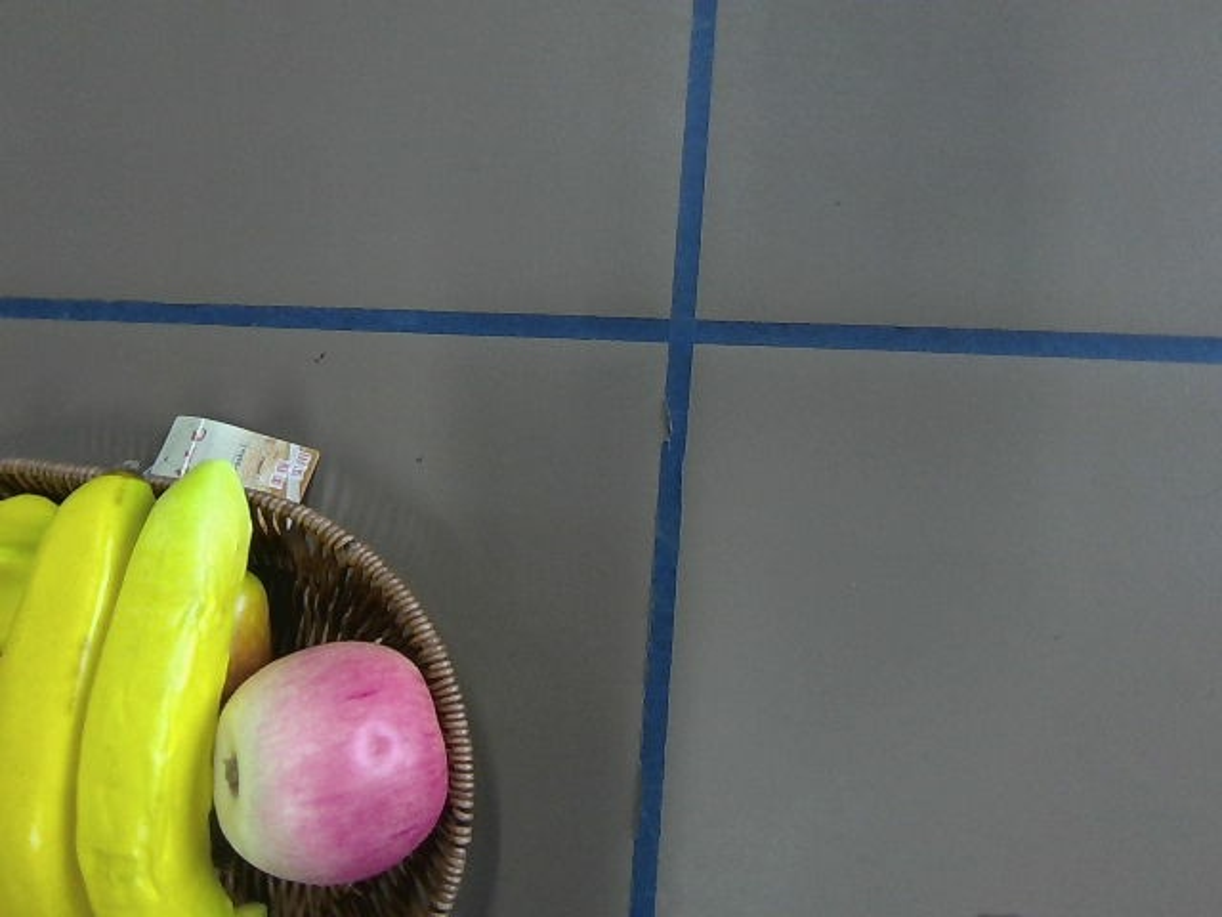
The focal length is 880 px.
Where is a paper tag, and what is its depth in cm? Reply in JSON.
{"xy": [273, 467], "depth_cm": 38.5}
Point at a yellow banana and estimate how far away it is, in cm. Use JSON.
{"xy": [62, 619], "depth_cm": 29.9}
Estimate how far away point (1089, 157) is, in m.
0.34
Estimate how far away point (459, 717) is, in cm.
32.5
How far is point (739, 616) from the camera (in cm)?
35.6
